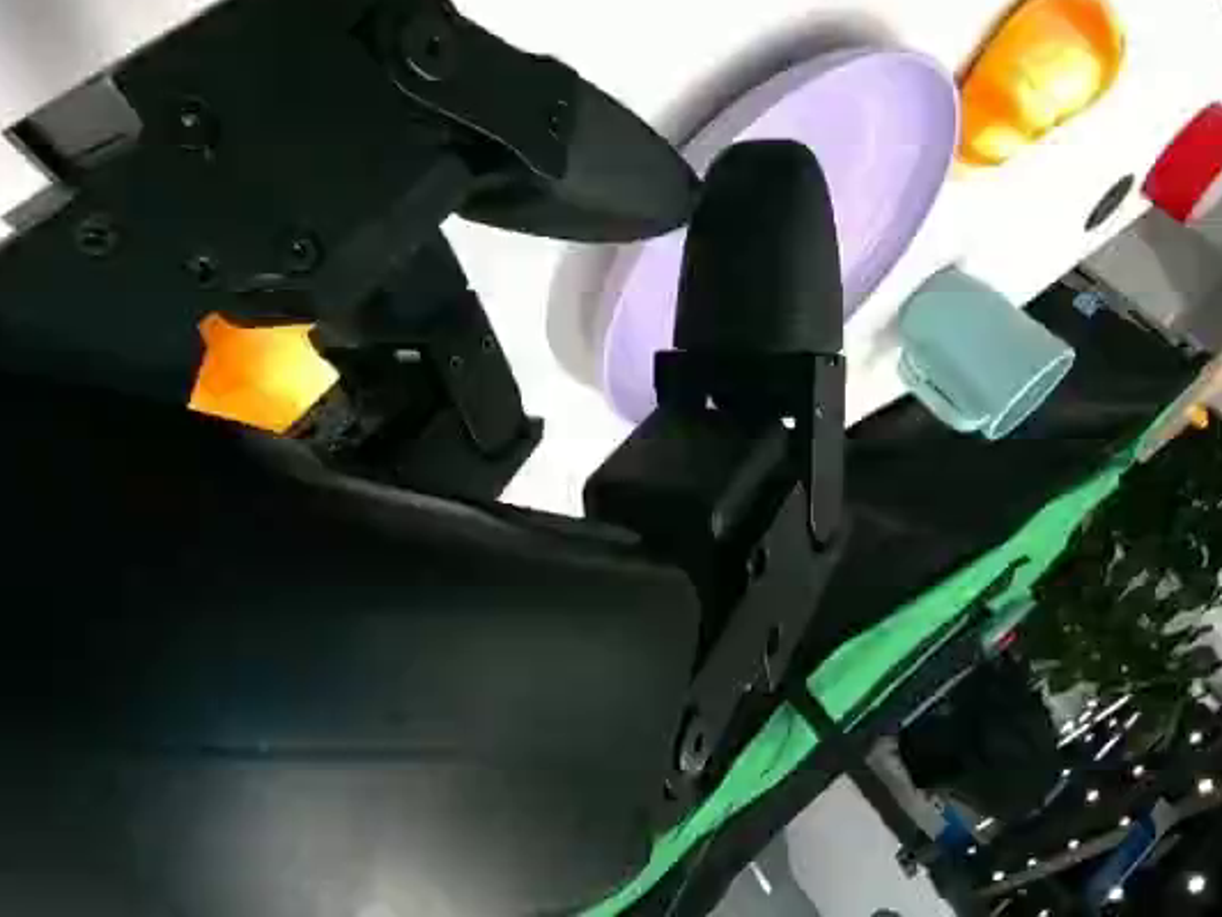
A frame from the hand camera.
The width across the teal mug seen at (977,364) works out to 11.3 cm.
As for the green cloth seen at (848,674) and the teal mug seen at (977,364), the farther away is the green cloth.
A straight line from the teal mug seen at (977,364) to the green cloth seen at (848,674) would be 54.0 cm long.
